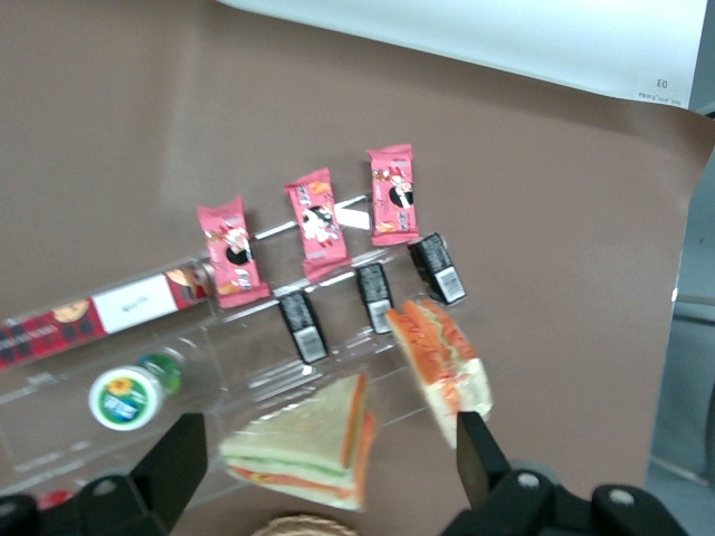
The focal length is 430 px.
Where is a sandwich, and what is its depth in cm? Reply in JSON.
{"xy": [306, 451], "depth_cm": 33.3}
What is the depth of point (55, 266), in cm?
53.4
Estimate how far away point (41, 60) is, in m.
0.536
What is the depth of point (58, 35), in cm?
53.9
